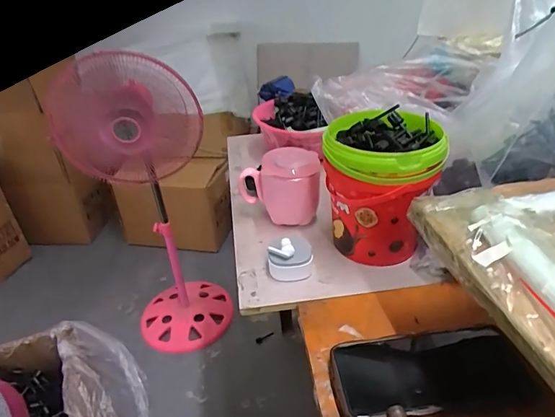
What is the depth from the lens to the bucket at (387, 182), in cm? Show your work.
Opposite edges: (395, 104), (395, 264)
Actual size across the line of sight ≈ 19.4 cm
Size in pixels = 264 - 104 = 160 px
Focal length ≈ 420 px
Depth = focal length * actual size / size in pixels = 420 * 19.4 / 160 = 50.9 cm
